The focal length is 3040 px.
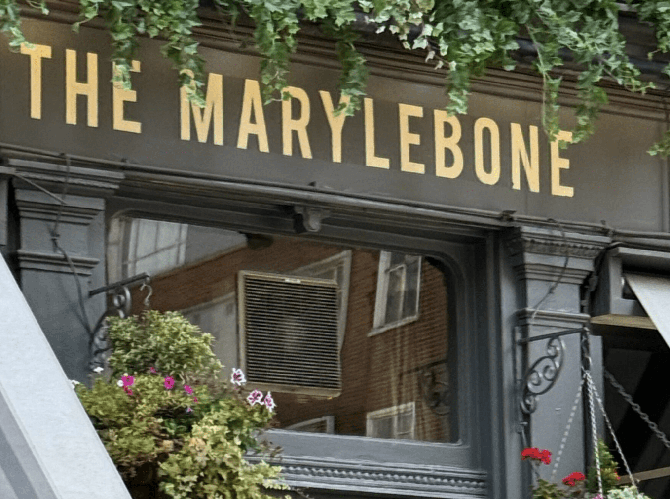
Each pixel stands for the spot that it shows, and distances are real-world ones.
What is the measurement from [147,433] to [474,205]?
3315 mm

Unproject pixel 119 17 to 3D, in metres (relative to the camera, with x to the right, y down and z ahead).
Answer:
(-0.96, -1.03, 13.50)

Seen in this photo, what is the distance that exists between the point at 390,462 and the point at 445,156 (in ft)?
5.26

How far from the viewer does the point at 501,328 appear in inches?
601

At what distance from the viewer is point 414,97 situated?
1531 centimetres

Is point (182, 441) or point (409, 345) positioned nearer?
point (182, 441)

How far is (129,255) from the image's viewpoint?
47.0 ft

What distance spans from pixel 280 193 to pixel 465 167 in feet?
4.19

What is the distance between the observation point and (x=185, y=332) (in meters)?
13.2

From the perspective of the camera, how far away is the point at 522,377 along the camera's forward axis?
49.7 ft

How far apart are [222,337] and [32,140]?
1493mm

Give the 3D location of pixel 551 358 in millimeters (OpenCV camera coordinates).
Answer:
(1069, 536, 15013)

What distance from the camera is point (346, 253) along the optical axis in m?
15.3

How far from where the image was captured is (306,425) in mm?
14660

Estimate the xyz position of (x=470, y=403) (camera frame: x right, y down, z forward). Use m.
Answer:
(0.68, 0.78, 15.38)

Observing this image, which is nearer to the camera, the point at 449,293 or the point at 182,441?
the point at 182,441

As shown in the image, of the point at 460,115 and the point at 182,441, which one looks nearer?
the point at 182,441

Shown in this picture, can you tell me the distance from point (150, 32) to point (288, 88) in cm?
130

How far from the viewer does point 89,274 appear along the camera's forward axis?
1375cm

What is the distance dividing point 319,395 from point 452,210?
1.15m

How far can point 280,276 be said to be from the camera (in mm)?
14935
